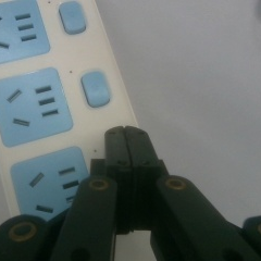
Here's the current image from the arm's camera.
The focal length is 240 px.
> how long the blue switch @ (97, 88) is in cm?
1.8 cm.
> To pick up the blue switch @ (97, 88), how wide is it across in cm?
1.2 cm.
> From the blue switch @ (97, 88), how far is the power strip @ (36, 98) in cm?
3.0 cm.
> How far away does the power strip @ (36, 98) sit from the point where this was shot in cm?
11.5 cm.
